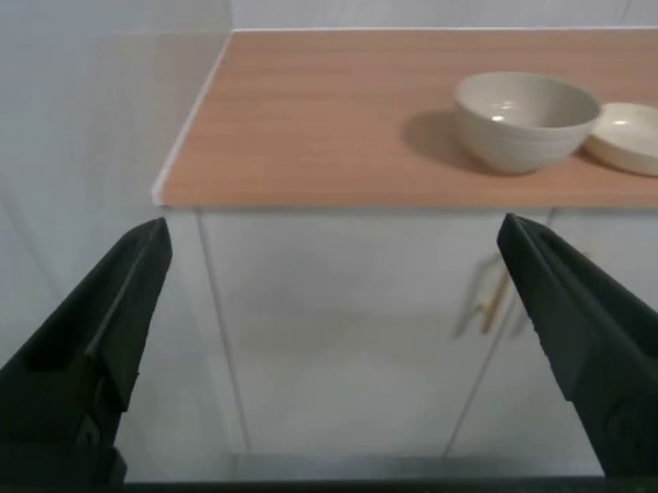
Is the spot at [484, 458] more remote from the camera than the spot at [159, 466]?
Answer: yes
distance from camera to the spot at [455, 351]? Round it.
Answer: 70 centimetres
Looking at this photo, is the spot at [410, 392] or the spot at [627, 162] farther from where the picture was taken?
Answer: the spot at [410, 392]
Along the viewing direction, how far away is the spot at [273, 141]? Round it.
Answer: 53 centimetres
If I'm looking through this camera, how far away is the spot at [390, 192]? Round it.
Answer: 46 centimetres
